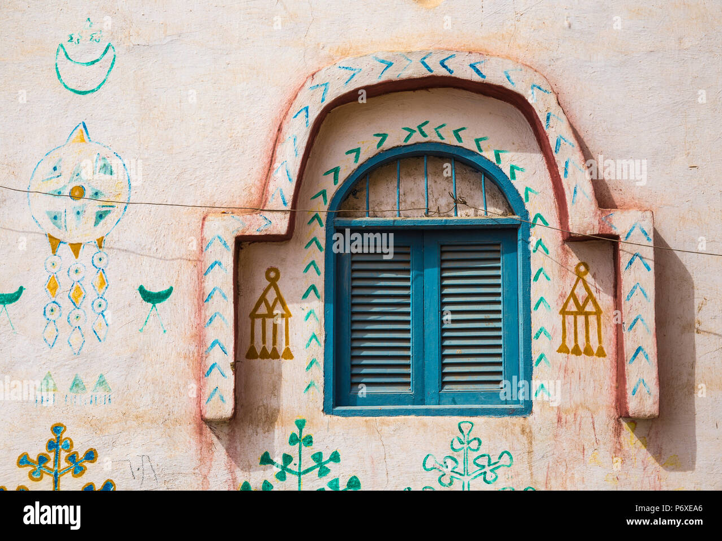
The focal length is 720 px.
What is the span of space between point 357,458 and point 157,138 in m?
2.53

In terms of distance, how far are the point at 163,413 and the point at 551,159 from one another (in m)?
3.04

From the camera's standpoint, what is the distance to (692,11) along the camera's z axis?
194 inches

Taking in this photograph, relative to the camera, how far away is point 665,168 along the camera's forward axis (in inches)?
191

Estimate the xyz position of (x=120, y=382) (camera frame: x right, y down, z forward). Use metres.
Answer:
(-1.58, 0.74, 4.75)

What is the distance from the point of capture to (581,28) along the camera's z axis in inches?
194

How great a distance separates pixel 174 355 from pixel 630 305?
2.97 m

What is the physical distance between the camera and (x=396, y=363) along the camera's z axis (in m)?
4.86

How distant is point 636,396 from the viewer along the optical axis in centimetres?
455

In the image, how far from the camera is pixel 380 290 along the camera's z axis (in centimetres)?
491

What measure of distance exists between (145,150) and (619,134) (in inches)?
126

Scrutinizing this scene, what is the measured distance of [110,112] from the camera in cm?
494

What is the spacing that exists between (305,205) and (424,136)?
0.94m

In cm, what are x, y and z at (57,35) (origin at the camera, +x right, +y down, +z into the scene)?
(-209, -162, 498)

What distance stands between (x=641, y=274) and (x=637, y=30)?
1698 mm

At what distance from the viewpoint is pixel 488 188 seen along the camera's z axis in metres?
4.95

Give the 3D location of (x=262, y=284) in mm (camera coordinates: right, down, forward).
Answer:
(-655, 96, 4806)

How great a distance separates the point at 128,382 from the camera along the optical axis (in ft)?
15.6
